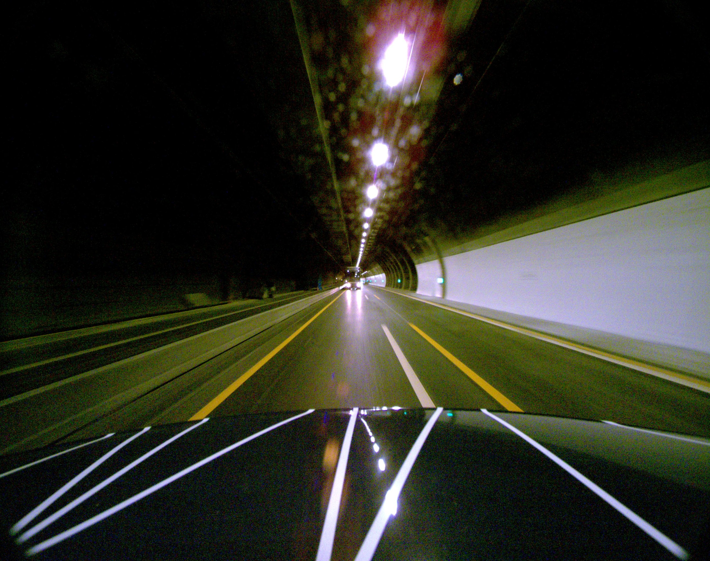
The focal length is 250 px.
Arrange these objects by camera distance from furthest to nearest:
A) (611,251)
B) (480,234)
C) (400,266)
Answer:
(400,266)
(480,234)
(611,251)

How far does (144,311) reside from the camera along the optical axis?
11958 mm

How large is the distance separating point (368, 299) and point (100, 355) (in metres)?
16.8

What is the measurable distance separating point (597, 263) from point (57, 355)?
1396 centimetres

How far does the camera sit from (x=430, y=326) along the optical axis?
346 inches

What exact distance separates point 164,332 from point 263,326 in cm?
382

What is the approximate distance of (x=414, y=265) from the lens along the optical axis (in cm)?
2962

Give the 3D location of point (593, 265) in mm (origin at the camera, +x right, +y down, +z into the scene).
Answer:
(6420, -486, 6737)

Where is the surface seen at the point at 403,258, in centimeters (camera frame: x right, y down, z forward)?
(643, -328, 3376)

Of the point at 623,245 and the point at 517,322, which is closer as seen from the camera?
the point at 623,245

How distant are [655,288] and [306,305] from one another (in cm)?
1317

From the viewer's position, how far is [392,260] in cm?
3747

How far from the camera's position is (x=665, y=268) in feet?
17.0

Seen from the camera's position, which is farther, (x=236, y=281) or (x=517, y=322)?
(x=236, y=281)

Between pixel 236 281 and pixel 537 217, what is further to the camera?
pixel 236 281

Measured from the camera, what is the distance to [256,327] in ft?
24.1

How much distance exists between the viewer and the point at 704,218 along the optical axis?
4.50 m

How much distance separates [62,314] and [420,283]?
23.9m

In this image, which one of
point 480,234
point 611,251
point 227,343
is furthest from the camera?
point 480,234

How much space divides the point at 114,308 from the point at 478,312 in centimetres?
1590

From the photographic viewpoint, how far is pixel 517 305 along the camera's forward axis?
9.84m

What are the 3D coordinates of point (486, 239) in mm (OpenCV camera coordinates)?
(5997, -2034, 11517)

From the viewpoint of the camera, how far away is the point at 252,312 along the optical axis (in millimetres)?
13941
